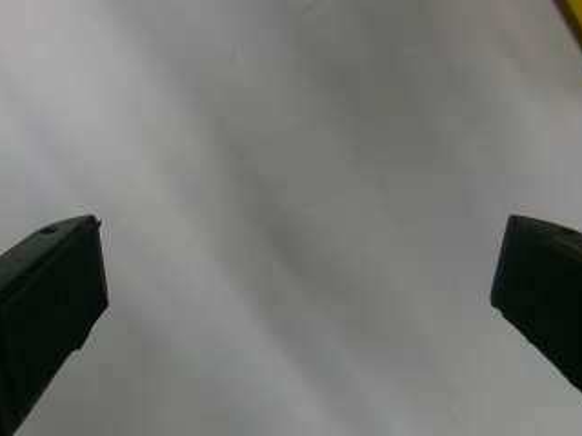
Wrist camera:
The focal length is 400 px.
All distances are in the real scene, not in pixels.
> Calculate the distance from the spot at x=377, y=142 to the spot at x=539, y=200. A rough figure will do.
~8 centimetres
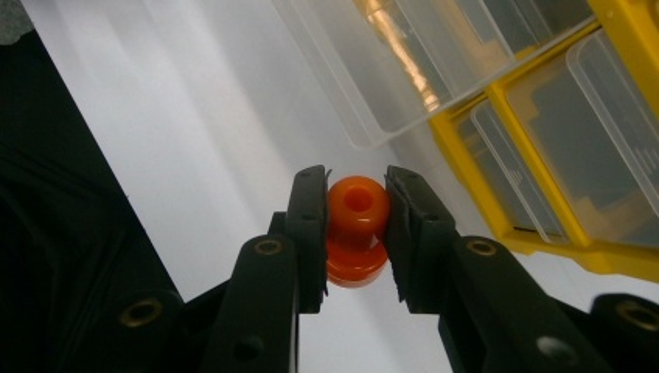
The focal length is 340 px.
> Calculate the distance from the spot at x=22, y=83 to the spot at x=603, y=140. A rough figure will do.
~58 centimetres
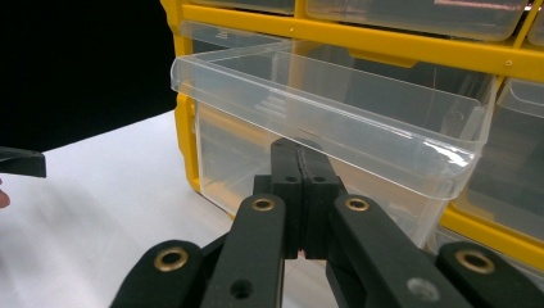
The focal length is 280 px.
> Calculate the distance from the spot at x=501, y=135 to the spot at x=495, y=243. A rough figure will do.
~6 centimetres
